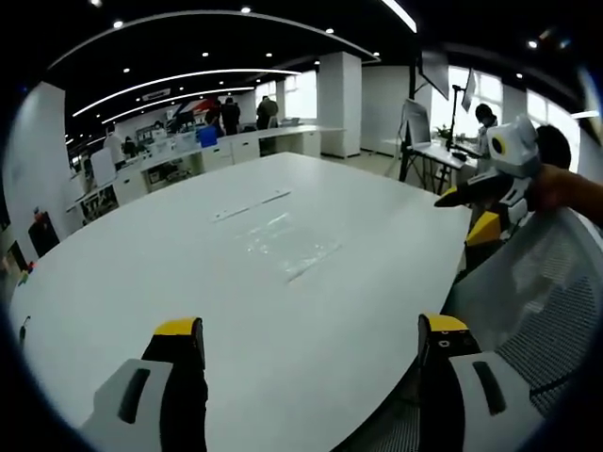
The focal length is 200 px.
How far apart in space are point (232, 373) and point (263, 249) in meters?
0.281

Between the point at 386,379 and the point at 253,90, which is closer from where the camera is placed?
the point at 386,379

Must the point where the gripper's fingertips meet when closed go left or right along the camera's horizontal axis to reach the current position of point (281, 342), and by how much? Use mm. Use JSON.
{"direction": "left", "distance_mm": 35}

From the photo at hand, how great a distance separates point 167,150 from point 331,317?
2.372 metres

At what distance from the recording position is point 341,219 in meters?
0.543

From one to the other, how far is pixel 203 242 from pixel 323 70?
488.2 centimetres

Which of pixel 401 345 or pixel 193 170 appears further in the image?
pixel 193 170

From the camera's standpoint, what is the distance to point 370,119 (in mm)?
4416

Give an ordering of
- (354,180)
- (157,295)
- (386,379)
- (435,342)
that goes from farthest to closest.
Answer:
1. (354,180)
2. (157,295)
3. (386,379)
4. (435,342)

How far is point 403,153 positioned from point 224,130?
420.5 centimetres

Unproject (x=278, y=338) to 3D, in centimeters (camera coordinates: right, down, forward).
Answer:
(-4.2, 16.6, 26.0)

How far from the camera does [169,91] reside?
12.242ft

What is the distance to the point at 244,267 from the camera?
390 mm

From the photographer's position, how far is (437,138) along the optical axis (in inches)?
104.79

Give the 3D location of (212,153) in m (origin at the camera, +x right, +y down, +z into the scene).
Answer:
(-1.163, -0.891, 2.146)

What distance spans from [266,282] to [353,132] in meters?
4.661

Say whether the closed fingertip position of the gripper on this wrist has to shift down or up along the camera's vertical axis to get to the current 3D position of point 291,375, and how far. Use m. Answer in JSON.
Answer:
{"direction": "down", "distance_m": 0.146}

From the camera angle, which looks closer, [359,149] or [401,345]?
[401,345]

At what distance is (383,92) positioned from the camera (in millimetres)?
3834

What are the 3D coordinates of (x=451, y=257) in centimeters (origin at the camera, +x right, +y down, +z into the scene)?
(35.0, 7.5, 38.6)

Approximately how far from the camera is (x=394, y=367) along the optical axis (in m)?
0.205

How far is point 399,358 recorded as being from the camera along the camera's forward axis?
21.6 centimetres

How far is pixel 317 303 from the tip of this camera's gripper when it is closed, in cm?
20.8

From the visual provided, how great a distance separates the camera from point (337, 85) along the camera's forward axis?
11.771ft

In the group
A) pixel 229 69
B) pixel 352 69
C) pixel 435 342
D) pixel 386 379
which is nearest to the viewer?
pixel 435 342

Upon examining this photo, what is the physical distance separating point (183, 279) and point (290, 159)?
3.177 feet

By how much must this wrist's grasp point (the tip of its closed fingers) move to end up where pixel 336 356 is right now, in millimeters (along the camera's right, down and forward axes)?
(44, 130, 108)
